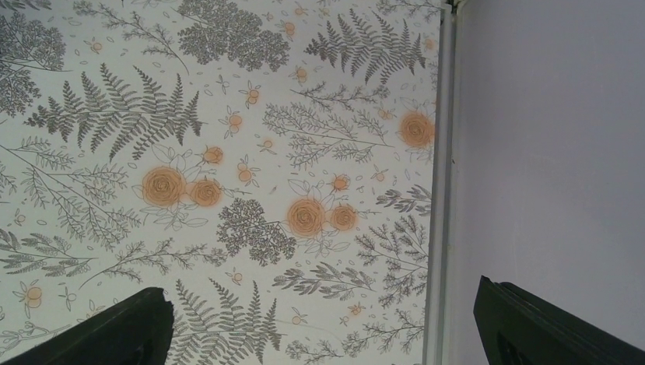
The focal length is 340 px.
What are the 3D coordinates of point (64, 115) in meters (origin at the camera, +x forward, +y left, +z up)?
(0.322, 0.250, 0.065)

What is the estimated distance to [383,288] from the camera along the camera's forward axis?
1.192ft

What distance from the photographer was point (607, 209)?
0.265 metres

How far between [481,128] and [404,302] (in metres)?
0.234

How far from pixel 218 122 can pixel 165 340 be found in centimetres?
29.1

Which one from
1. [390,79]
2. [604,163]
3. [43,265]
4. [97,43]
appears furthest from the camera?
[390,79]

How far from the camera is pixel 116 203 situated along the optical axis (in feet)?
1.046

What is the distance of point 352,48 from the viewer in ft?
1.338

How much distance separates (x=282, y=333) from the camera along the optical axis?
332 mm

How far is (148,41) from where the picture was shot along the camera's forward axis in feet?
1.160

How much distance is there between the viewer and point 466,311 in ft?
1.287

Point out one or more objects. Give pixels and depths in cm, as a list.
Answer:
- metal rail [438, 189]: 40.5 cm

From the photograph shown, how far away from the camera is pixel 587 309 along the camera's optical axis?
0.268 meters

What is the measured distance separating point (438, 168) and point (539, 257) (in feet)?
0.474

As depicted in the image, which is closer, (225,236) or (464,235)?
(225,236)

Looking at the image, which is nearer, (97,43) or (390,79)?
(97,43)

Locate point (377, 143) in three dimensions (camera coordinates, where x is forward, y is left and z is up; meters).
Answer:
(0.392, -0.065, 0.046)

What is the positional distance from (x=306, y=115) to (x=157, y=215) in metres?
0.186
